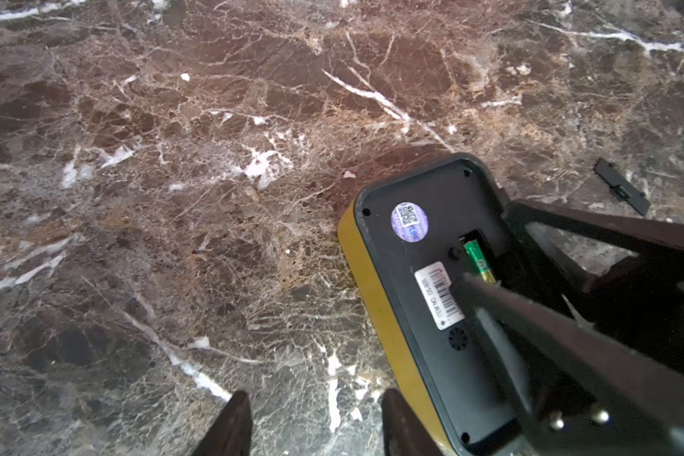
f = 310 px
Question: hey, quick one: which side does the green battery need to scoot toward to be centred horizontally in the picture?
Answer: Left

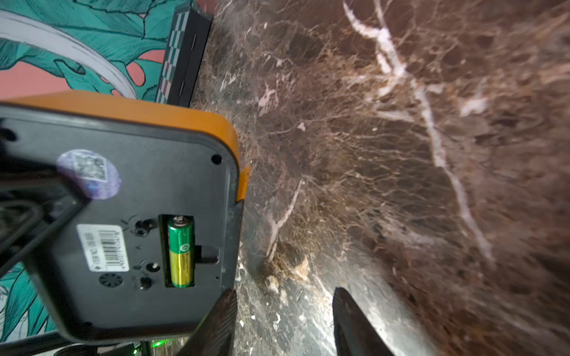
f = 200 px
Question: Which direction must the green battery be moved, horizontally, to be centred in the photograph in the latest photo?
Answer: Right

